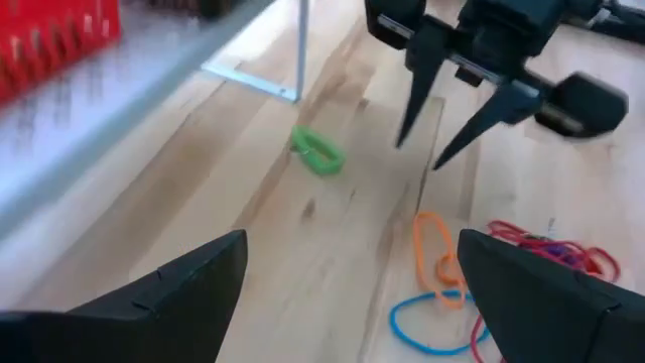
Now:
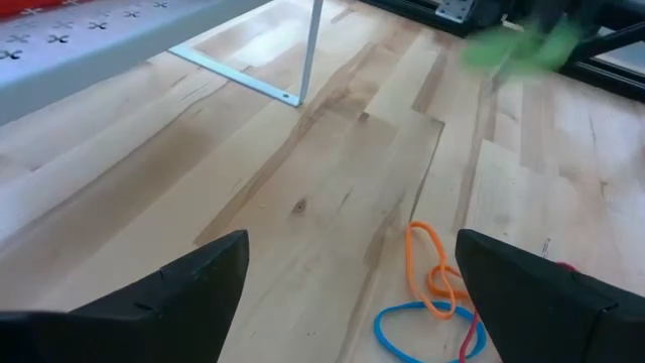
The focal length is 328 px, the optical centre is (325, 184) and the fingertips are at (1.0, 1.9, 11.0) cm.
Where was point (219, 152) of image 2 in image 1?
[226, 160]
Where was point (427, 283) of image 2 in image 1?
[437, 273]
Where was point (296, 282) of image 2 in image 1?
[314, 286]
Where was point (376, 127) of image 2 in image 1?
[376, 114]
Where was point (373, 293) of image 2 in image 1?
[387, 288]
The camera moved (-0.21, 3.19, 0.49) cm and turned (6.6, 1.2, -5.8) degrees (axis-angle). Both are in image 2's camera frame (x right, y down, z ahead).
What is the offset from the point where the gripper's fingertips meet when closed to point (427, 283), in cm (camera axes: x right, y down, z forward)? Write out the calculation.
Same point in image 1: (437, 273)
Lens distortion: small
Without the rotation = (437, 273) rotated by (-6.6, -1.2, 5.8) degrees = (422, 325)
Disparity in y = 325 - 283 = 42 px
Pixels from centre = 325 - 184 = 141 px
Depth = (focal length · move down - pixels from centre · move ahead) / disparity = (328 · 3.19 - 141 · 0.49) / 42 = (1046.32 - 69.09) / 42 = 977.23 / 42 = 23.3 cm
Right of the camera = (x - centre x) · depth / focal length = (427 - 325) · 23.3 / 328 = 7.2 cm
Down from the camera = (y - centre y) · depth / focal length = (283 - 184) · 23.3 / 328 = 7.0 cm
From the fingertips = (right, down, depth) - fingertips = (7.2, 7.0, 23.3) - (1.0, 1.9, 11.0) = (6.2, 5.1, 12.3) cm
Would closing now pinch that exact spot? no
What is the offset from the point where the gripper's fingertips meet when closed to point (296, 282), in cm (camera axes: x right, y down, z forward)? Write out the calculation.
Same point in image 1: (314, 286)
Lens distortion: small
Without the rotation = (314, 286) rotated by (-6.6, -1.2, 5.8) degrees = (294, 327)
Disparity in y = 327 - 282 = 45 px
Pixels from centre = 327 - 184 = 143 px
Depth = (focal length · move down - pixels from centre · move ahead) / disparity = (328 · 3.19 - 143 · 0.49) / 45 = (1046.32 - 70.07) / 45 = 976.25 / 45 = 21.7 cm
Right of the camera = (x - centre x) · depth / focal length = (296 - 325) · 21.7 / 328 = -1.9 cm
Down from the camera = (y - centre y) · depth / focal length = (282 - 184) · 21.7 / 328 = 6.5 cm
From the fingertips = (right, down, depth) - fingertips = (-1.9, 6.5, 21.7) - (1.0, 1.9, 11.0) = (-2.9, 4.6, 10.7) cm
Would closing now pinch that exact spot? no
